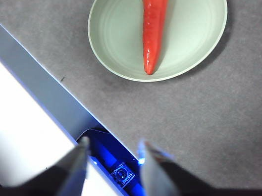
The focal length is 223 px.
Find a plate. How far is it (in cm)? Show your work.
Pixel: (185, 37)
Opposite edges: (88, 32), (223, 32)
Size in pixels = 223 - 88 = 135 px
Real size: about 18.9 cm
Distance from the camera = focal length * real size / size in pixels = 223 * 18.9 / 135 = 31.2 cm
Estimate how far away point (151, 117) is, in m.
0.313
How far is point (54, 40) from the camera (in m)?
0.389
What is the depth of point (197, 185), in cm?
8.2
